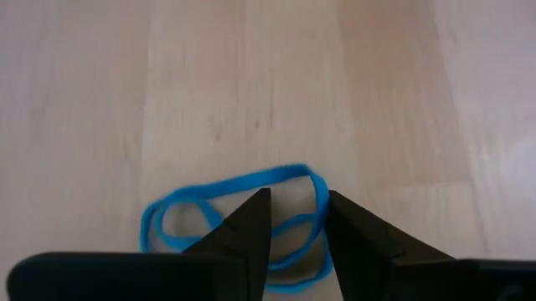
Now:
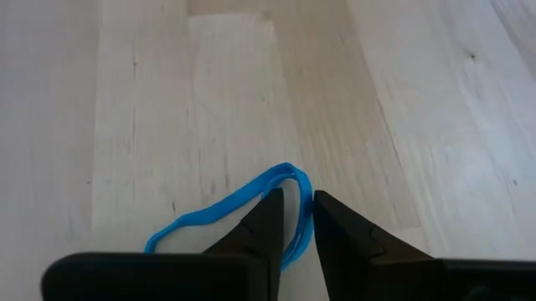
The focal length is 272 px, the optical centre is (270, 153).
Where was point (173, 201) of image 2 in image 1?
[218, 133]
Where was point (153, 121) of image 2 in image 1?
[203, 55]
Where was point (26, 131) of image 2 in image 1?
[87, 58]
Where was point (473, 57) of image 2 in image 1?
out of view
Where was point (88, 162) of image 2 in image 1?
[141, 90]
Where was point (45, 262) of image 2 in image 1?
[103, 176]
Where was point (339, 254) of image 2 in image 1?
on the gripper
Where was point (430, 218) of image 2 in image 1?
[483, 177]
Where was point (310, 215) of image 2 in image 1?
moved
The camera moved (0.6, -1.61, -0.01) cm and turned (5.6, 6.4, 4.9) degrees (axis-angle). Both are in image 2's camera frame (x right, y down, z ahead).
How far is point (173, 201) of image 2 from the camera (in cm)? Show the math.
Match in image 1: (218, 133)
Lens distortion: small
With the camera's turn undone = (218, 133) rotated by (-5.6, -6.4, -4.9) degrees = (185, 165)
Shift in y = 165 - 201 = -36 px
Pixels from centre = 165 - 153 = 12 px
Depth = (focal length × move down - pixels from centre × move ahead) / shift = (272 × (-1.61) - 12 × (-0.01)) / (-36) = (-437.92 - (-0.12)) / (-36) = -437.8 / (-36) = 12.2 cm
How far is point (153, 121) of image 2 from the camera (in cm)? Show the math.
Match in image 1: (203, 55)
Lens distortion: small
With the camera's turn undone = (203, 55) rotated by (-5.6, -6.4, -4.9) degrees = (165, 89)
Shift in y = 89 - 121 = -32 px
Pixels from centre = 89 - 153 = -64 px
Depth = (focal length × move down - pixels from centre × move ahead) / shift = (272 × (-1.61) - (-64) × (-0.01)) / (-32) = (-437.92 - 0.64) / (-32) = -438.56 / (-32) = 13.7 cm
